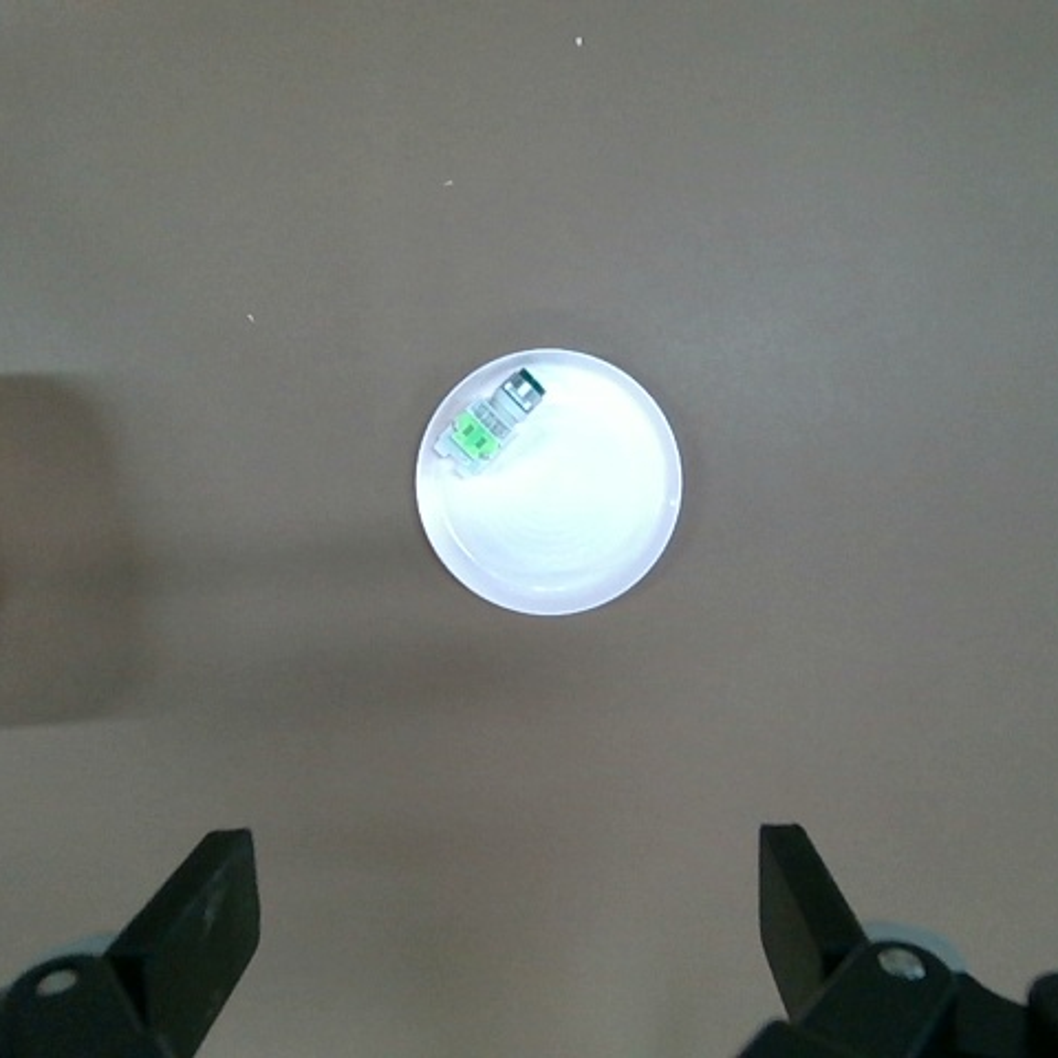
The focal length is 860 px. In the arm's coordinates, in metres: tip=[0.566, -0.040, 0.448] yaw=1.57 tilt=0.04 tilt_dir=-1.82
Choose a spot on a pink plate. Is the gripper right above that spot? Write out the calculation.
Pink plate: pixel (591, 519)
Where the gripper would land: (568, 549)
Error right in the image ~ 0.017 m
Error up in the image ~ 0.022 m
Image right, in the arm's axes = (cos(yaw), sin(yaw)) = (cos(1.57), sin(1.57)) = (0.001, 1.000)
Image up, in the arm's axes = (-sin(yaw), cos(yaw)) = (-1.000, 0.001)
Move = error right * image right + error up * image up = 0.017 * (0.001, 1.000) + 0.022 * (-1.000, 0.001) = (-0.022, 0.017) m
Goal = tip + move = (0.566, -0.040) + (-0.022, 0.017) = (0.544, -0.023) m
Distance to move = sqrt((-0.022)**2 + 0.017**2) = 0.028 m
Lined up (within 0.02 m)? 0.028 >= 0.02, so no
